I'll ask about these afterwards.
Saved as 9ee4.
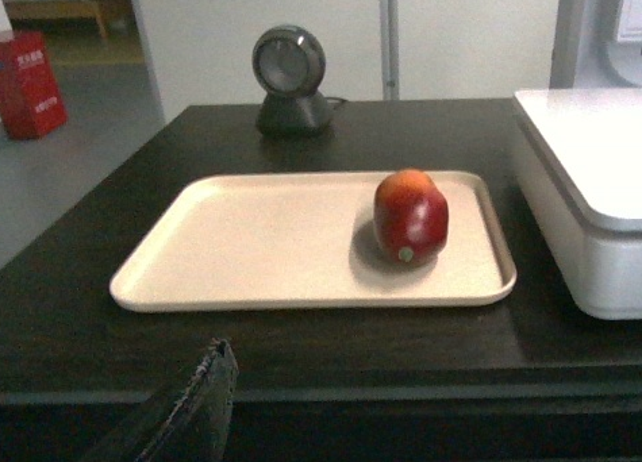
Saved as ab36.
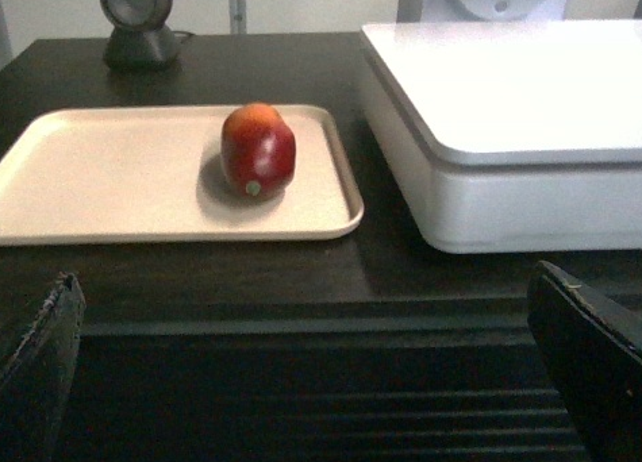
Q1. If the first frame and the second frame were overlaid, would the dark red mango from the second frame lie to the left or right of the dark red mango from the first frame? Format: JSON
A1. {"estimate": "left"}

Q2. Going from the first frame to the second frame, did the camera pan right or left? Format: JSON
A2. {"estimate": "right"}

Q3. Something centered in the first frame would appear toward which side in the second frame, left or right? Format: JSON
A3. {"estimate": "left"}

